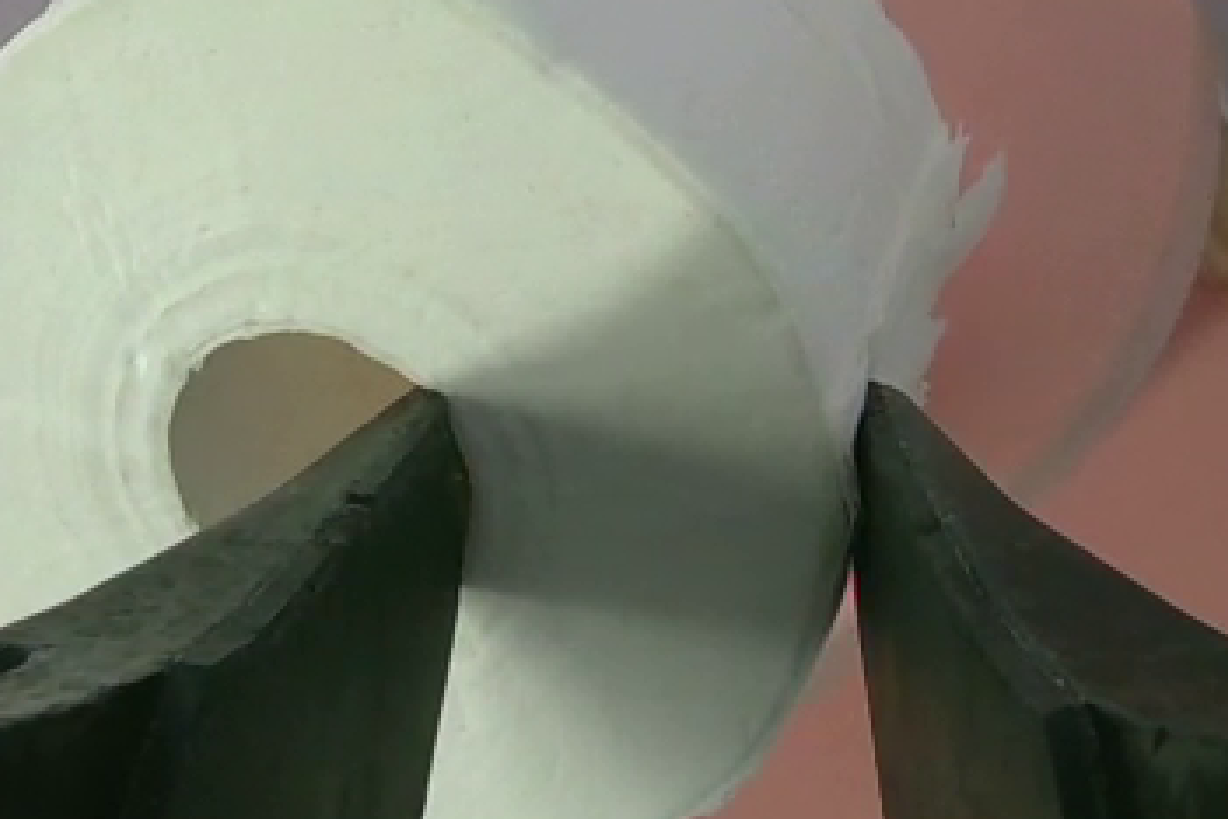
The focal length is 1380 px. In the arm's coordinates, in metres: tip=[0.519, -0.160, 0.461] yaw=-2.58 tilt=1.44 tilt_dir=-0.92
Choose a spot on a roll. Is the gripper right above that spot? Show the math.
Roll: at (551, 141)
Going straight down, the gripper lands at: (656, 418)
Gap right in the picture: about 0.013 m (measured in the arm's xy plane; from this camera angle, the point appears left of the landing spot)
Gap up in the picture: about 0.011 m
Picture right, in the arm's axes = (cos(yaw), sin(yaw)) = (cos(-2.58), sin(-2.58)) = (-0.846, -0.533)
Picture up, in the arm's axes = (-sin(yaw), cos(yaw)) = (0.533, -0.846)
Move = gap right * picture right + gap up * picture up = 0.013 * (-0.846, -0.533) + 0.011 * (0.533, -0.846) = (-0.005, -0.016) m
Goal = tip + move = (0.519, -0.160) + (-0.005, -0.016) = (0.514, -0.176) m
Length of the move = sqrt((-0.005)^2 + (-0.016)^2) = 0.017 m
Lined up (within 0.02 m)? 0.017 < 0.02, so yes
